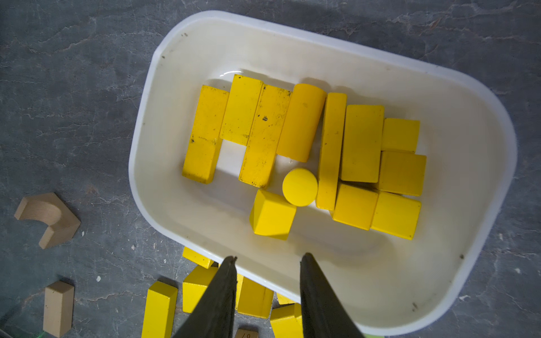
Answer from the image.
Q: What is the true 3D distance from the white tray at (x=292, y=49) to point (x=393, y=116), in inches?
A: 3.9in
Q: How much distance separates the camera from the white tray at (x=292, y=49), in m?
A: 0.140m
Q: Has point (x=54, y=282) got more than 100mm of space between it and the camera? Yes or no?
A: Yes
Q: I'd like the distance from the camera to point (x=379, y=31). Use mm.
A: 177mm
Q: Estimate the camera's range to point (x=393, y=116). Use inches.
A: 6.3in
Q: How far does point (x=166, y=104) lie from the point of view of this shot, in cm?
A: 17.0cm
